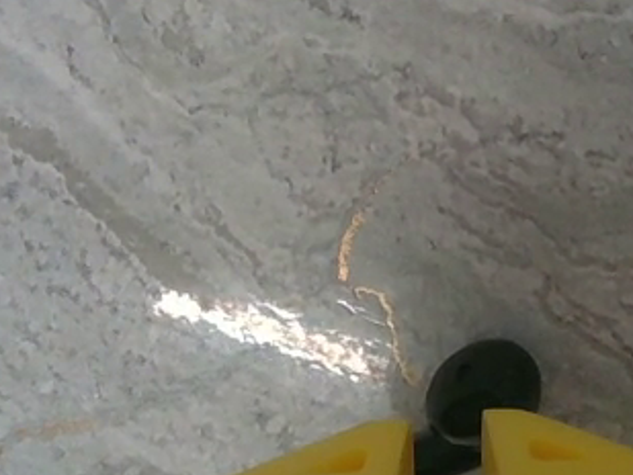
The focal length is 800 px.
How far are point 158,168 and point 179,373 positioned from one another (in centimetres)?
3.1

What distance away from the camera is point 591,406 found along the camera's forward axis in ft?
0.351

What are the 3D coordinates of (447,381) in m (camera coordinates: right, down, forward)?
(0.018, 0.019, 0.108)

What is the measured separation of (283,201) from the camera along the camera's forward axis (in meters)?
0.116

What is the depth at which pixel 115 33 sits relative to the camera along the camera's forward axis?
0.120 meters

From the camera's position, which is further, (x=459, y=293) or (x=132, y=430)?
(x=132, y=430)

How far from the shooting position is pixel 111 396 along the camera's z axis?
133 mm

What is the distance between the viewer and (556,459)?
0.264 feet

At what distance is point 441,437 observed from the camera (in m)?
0.112

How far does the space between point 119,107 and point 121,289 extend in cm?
2.8

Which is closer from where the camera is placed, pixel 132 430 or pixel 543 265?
pixel 543 265

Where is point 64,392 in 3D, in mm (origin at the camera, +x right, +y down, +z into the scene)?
(-39, 24, 136)

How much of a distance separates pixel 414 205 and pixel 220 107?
0.032 metres

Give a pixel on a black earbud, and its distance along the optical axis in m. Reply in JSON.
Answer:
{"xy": [482, 383], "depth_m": 0.105}

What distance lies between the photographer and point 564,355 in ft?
0.350

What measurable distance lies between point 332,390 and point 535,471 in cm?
4.8

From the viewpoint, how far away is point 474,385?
0.346 feet
